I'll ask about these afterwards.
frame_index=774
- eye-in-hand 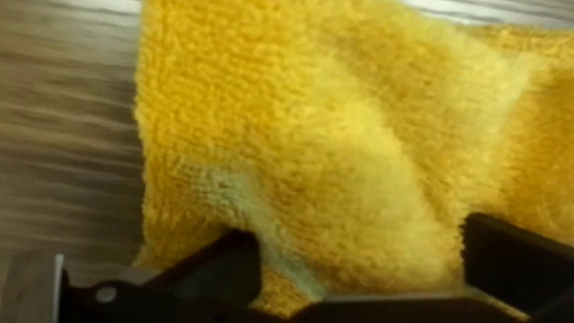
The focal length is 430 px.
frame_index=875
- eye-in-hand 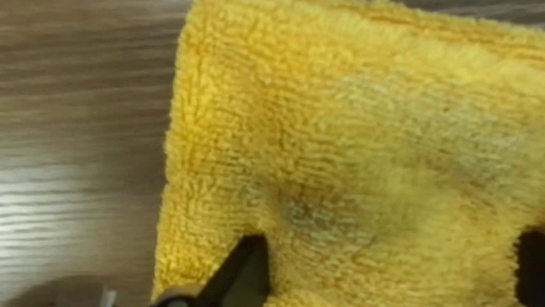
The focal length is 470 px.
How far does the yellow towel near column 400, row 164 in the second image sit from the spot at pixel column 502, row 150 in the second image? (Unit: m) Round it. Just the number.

0.03

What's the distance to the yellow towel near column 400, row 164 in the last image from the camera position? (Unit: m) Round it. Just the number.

0.13

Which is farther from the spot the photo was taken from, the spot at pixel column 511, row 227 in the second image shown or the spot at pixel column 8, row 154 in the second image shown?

spot at pixel column 8, row 154 in the second image shown

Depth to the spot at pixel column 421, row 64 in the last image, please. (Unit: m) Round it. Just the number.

0.12

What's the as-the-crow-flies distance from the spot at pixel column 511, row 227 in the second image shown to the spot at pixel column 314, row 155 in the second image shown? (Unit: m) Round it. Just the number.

0.06

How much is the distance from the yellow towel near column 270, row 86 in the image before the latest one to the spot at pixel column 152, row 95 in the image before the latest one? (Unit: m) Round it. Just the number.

0.03

